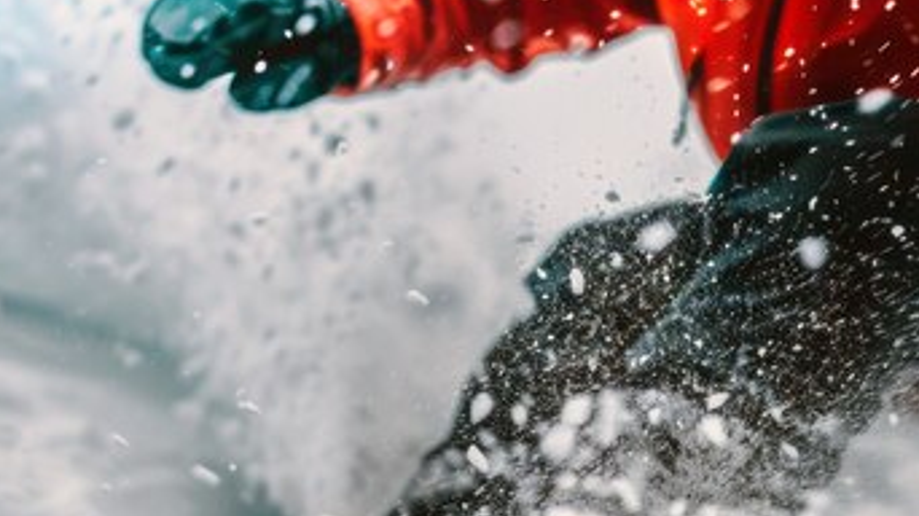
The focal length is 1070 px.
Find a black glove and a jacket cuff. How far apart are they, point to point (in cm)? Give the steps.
Black glove: at (253, 36), depth ≈ 112.7 cm
Jacket cuff: at (374, 22), depth ≈ 116.9 cm
Offset in the image plane ≈ 13.0 cm
Depth offset = 116.9 - 112.7 = 4.2 cm
Straight-line distance = √(offset in the image plane² + depth offset²) = √(13.0² + 4.2²) = 13.7 cm
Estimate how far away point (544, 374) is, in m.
1.25
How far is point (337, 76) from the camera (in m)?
1.17
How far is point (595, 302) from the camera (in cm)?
123.1
